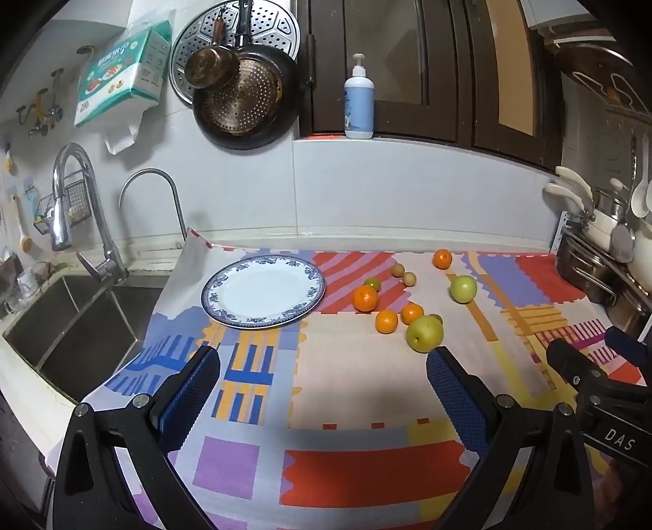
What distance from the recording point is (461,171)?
1.455 ft

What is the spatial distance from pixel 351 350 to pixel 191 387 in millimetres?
264

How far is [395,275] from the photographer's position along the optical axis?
1.525 ft

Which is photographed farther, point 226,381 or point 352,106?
point 352,106

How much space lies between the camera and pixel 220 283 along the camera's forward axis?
0.444 m

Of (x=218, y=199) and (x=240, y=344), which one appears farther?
(x=218, y=199)

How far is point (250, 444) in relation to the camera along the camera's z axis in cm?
20.5

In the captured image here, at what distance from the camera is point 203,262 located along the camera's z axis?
49.6cm

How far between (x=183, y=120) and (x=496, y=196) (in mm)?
725

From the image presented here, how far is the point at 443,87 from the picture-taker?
0.398 m

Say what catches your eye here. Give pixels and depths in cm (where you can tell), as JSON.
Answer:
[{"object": "soap bottle", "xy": [358, 102], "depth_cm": 39.3}, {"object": "empty blue-rimmed white plate", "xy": [263, 292], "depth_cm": 43.1}, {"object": "steel sink", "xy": [73, 322]}]

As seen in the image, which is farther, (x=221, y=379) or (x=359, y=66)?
(x=359, y=66)

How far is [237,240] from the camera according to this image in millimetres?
541

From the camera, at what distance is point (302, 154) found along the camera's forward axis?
45.1 cm

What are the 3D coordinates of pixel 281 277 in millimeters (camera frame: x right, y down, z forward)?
(-79, 0, 470)

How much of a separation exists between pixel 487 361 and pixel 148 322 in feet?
1.910

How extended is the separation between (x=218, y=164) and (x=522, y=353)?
0.660m

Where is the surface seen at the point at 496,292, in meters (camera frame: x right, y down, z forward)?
(0.344, 0.031, 0.413)
